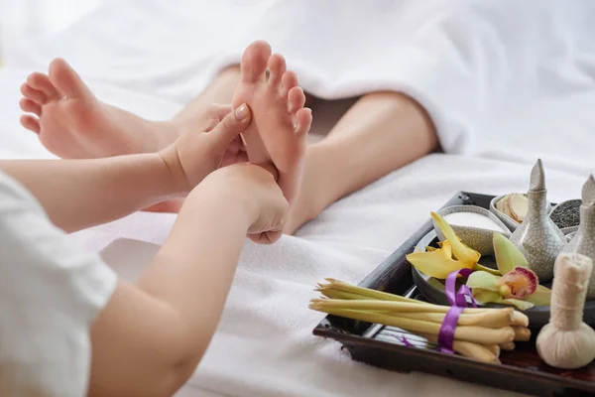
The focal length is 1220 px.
Can you tell me which is farther away, the spot at x=90, y=280 or the purple ribbon at x=454, y=309? Reply in plain English. The purple ribbon at x=454, y=309, by depth.
The spot at x=320, y=218 vs the small bowl at x=473, y=232, which is nearer the lens? Reply in plain English. I'd say the small bowl at x=473, y=232.
Give me the range from the camera to the bundle of lemongrass. [m] Reply in plain English. Approximately 1.122 meters.
Checking: how far is the purple ribbon at x=454, y=309 from the spot at x=320, y=218 (m)? Reply in plain English. Roughly 0.423 meters.
How far does the spot at x=443, y=147 lie from the point of view of this shot (m)? Reply in plain English. Approximately 1.749 meters.
Could you work out the distance between the bundle of lemongrass at x=428, y=319 and the spot at x=364, y=318 (m)? Reply in plain English. I'd say 0.061 meters.
How far is the spot at x=364, y=318 from me, looking through this camera (m)? Reply in plain English. The depth is 1.141 meters.
